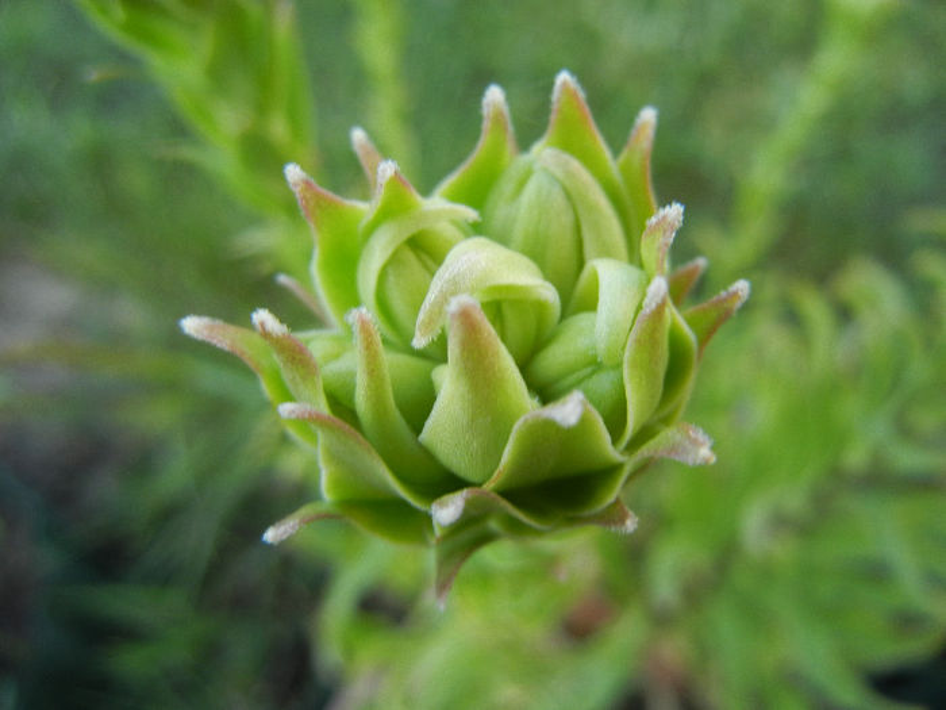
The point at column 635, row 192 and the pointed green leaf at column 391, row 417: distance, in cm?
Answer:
Straight line: 2.0 centimetres.
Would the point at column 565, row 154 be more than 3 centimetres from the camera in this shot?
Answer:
Yep.
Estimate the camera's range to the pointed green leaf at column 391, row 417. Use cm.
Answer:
I'd say 6.1 centimetres.
